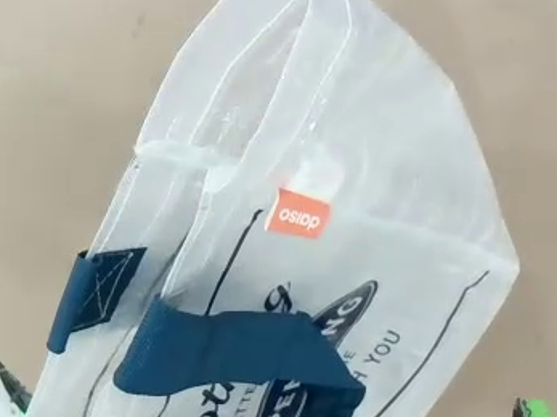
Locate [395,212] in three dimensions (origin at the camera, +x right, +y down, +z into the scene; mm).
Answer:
(58, 1, 284)

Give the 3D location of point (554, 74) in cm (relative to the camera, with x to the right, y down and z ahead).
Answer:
(18.9, -9.7, 36.5)

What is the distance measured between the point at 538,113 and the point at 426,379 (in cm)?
20.5

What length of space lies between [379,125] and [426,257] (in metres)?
0.106

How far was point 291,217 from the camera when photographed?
0.236m

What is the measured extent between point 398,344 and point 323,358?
8.2 centimetres

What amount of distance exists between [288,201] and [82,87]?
14.63 inches

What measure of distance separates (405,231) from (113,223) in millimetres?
159

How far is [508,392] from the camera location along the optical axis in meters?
0.397

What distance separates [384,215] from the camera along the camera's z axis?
279 mm

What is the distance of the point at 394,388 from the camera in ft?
1.279

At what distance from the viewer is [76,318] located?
0.653ft

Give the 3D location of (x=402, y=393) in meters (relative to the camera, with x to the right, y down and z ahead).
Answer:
(0.089, 0.131, 0.394)

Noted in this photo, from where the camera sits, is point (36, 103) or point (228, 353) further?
point (36, 103)

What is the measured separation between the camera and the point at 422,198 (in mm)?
296

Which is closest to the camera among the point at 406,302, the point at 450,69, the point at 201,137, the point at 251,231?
the point at 201,137

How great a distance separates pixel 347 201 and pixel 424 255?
0.301 ft

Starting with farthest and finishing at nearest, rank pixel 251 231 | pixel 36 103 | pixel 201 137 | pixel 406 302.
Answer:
pixel 36 103, pixel 406 302, pixel 251 231, pixel 201 137

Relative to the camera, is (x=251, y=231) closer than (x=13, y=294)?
Yes

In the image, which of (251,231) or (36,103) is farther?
(36,103)

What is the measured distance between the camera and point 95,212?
0.537 metres

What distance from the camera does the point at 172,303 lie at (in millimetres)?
197

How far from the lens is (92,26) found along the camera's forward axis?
20.32 inches
